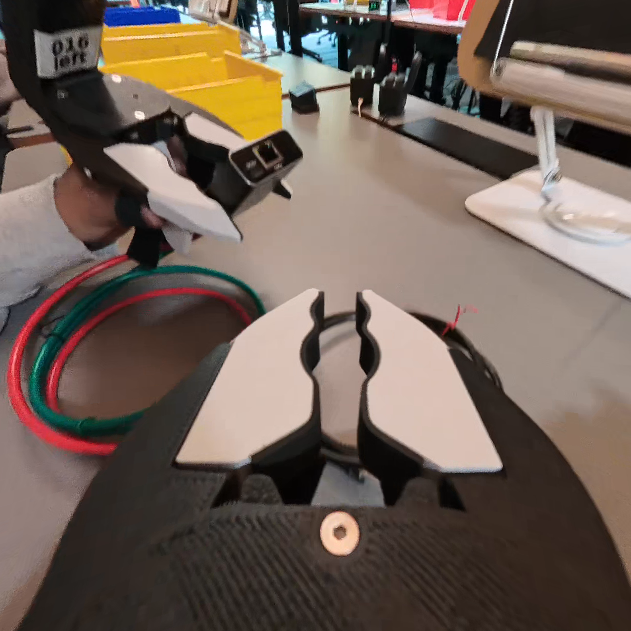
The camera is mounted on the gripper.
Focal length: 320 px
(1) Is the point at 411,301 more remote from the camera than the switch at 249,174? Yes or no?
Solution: yes
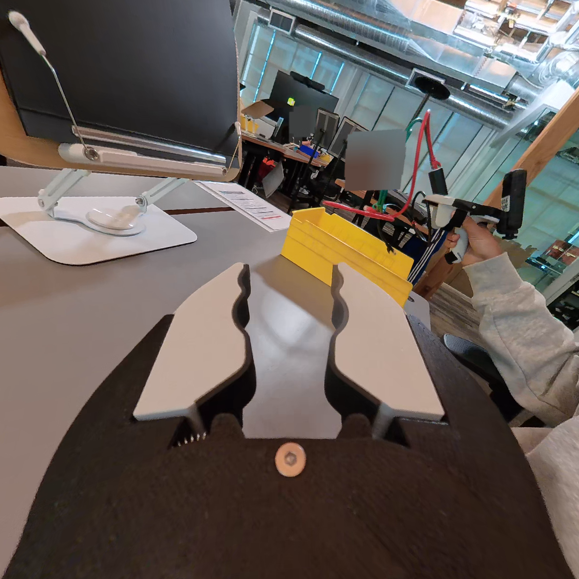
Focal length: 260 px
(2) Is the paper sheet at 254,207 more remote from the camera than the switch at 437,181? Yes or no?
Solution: yes
